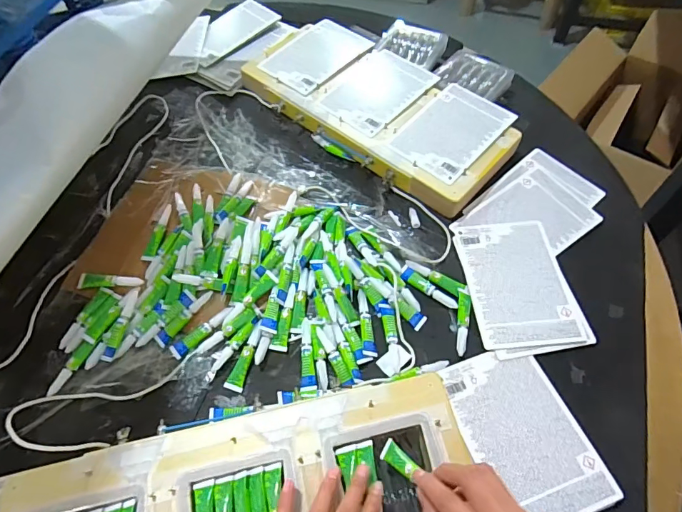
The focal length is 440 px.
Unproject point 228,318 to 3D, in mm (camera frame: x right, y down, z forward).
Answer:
(-132, 73, 512)

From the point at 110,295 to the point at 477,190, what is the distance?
49.3cm

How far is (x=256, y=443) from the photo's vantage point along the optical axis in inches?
16.49

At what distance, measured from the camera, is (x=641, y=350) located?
49.9 centimetres

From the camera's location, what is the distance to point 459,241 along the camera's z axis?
571 millimetres

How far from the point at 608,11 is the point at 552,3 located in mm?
245

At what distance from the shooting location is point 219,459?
0.414 metres

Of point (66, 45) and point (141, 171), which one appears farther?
point (141, 171)

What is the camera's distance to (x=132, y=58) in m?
0.543

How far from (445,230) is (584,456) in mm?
293

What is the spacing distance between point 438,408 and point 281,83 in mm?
524

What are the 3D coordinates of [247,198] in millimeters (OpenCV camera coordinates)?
(-128, -79, 602)

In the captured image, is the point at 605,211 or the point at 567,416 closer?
the point at 567,416

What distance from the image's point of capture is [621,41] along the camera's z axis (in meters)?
2.011

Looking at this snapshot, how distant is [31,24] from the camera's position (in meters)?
0.476

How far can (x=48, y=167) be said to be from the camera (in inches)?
17.99

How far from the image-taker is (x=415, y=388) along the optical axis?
0.447 meters

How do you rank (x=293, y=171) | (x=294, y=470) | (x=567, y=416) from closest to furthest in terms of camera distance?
(x=294, y=470)
(x=567, y=416)
(x=293, y=171)

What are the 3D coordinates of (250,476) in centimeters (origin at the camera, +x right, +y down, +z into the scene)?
(-8.4, 20.4, 40.6)

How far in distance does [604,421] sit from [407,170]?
0.370 m

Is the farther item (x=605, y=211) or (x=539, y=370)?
(x=605, y=211)

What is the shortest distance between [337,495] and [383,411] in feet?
0.292

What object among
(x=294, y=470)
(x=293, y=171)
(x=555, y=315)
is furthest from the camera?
(x=293, y=171)
